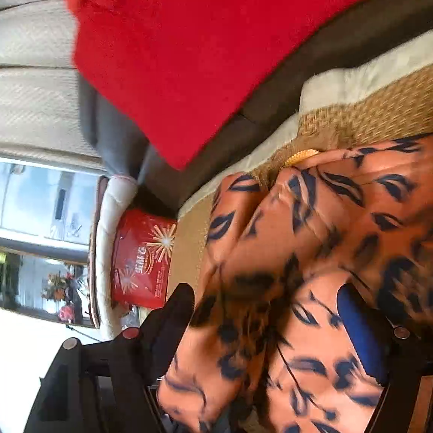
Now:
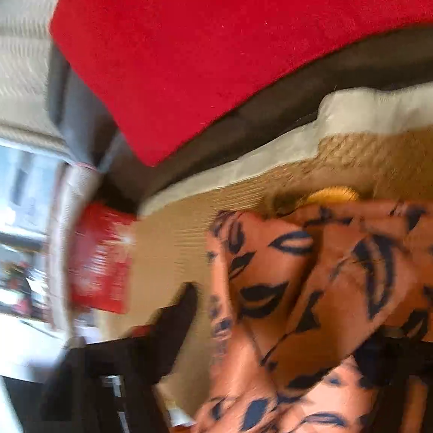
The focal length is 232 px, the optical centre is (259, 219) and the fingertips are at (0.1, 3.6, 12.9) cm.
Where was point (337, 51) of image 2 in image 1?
[304, 42]
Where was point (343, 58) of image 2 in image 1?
[315, 47]
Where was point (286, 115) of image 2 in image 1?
[281, 107]
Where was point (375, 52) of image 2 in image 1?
[338, 36]
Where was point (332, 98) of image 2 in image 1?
[308, 83]
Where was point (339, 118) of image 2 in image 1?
[312, 98]
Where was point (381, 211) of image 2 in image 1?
[334, 158]
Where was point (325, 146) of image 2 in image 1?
[302, 122]
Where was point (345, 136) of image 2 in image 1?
[317, 111]
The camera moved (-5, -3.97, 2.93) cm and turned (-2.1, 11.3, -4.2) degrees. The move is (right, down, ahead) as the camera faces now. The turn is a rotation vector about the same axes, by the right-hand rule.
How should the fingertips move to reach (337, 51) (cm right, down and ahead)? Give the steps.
Same point in image 1: (304, 42)
Lens distortion: large, but it mostly cancels out here
With the camera's turn undone = (304, 42) rotated by (2.1, -11.3, 4.2) degrees = (271, 35)
Shift in x = 271 - 337 = -66 px
Pixels from centre = 271 - 259 = 12 px
Depth = (focal length * move right - pixels from centre * move ahead) / shift = (232 * (-5) - 12 * 2.93) / (-66) = (-1160 - 35.16) / (-66) = -1195.16 / (-66) = 18.1 cm
Right of the camera ≈ 8.0 cm
Down from the camera ≈ -17.2 cm
From the fingertips = (right, down, depth) - fingertips = (8.0, -17.2, 18.1) - (0.1, 3.6, 12.9) = (7.9, -20.8, 5.2) cm
Between the fingers? no
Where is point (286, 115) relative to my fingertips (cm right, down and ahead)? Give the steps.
Same point in image 1: (281, 107)
Lens distortion: large, but it mostly cancels out here
With the camera's turn undone = (281, 107) rotated by (2.1, -11.3, 4.2) degrees = (244, 97)
Shift in x = 244 - 286 = -42 px
Pixels from centre = 244 - 259 = -15 px
Depth = (focal length * move right - pixels from centre * move ahead) / shift = (232 * (-5) - (-15) * 2.93) / (-42) = (-1160 - (-43.95)) / (-42) = -1116.05 / (-42) = 26.6 cm
Right of the camera ≈ 3.4 cm
Down from the camera ≈ -13.0 cm
From the fingertips = (right, down, depth) - fingertips = (3.4, -13.0, 26.6) - (0.1, 3.6, 12.9) = (3.3, -16.6, 13.7) cm
Between the fingers? no
